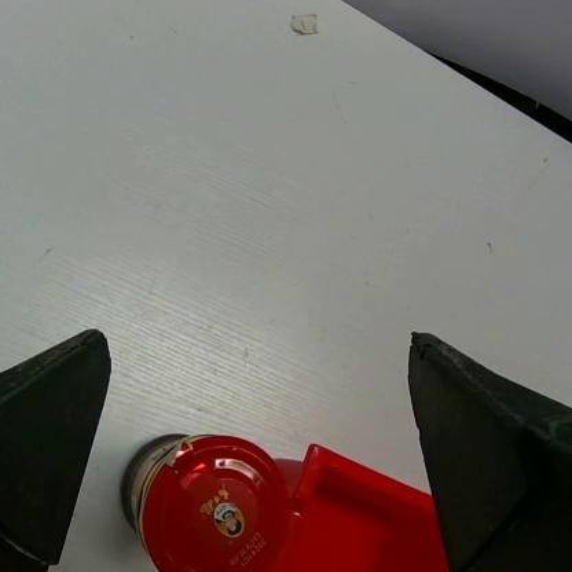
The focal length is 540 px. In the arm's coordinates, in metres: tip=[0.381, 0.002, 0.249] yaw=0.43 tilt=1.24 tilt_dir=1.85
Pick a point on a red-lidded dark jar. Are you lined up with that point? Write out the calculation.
Red-lidded dark jar: at (216, 512)
Where the gripper would land if lowered straight down: (134, 413)
Error right in the picture ≈ 0.021 m
Error up in the picture ≈ -0.051 m
Picture right, in the arm's axes = (cos(yaw), sin(yaw)) = (cos(0.43), sin(0.43)) = (0.909, 0.417)
Picture up, in the arm's axes = (-sin(yaw), cos(yaw)) = (-0.417, 0.909)
Move = error right * picture right + error up * picture up = 0.021 * (0.909, 0.417) + (-0.051) * (-0.417, 0.909) = (0.040, -0.038) m
Goal = tip + move = (0.381, 0.002) + (0.040, -0.038) = (0.421, -0.036) m
Distance to move = sqrt(0.040^2 + (-0.038)^2) = 0.055 m
Lined up (within 0.02 m)? 0.055 >= 0.02, so no
